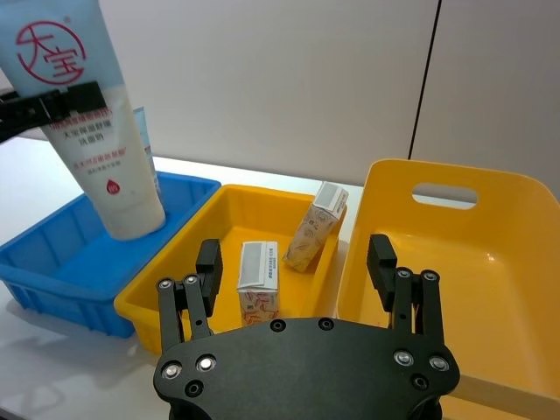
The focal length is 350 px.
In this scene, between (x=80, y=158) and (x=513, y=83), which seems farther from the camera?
(x=513, y=83)

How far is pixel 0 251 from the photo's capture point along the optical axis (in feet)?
1.25

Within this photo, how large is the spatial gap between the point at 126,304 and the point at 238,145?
0.38m

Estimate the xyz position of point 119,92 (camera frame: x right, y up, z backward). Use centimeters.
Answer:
(-10.9, 7.8, -22.9)

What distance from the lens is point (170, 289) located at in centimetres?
14.9

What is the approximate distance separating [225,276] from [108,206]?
0.20 meters

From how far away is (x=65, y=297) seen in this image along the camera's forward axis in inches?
12.92

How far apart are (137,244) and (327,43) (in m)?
0.39

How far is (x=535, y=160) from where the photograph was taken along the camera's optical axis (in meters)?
0.47

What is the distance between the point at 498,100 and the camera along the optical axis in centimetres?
44.6

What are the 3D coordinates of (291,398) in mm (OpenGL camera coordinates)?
(3, -54, -98)

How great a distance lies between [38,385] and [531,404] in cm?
40.0

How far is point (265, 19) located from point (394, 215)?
0.33m

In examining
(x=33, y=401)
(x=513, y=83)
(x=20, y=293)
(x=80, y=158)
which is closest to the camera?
(x=80, y=158)

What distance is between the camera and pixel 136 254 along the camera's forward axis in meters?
0.47

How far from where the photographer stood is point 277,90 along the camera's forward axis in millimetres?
541

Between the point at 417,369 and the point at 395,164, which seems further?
the point at 395,164

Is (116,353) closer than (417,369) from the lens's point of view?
No

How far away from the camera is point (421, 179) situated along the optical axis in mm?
415

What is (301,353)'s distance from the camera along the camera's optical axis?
4.37 inches

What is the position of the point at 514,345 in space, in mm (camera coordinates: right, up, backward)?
(224, -131, -326)

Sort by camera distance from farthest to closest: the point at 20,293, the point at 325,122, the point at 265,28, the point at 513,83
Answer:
the point at 325,122, the point at 265,28, the point at 513,83, the point at 20,293

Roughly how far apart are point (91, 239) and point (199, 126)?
0.27m
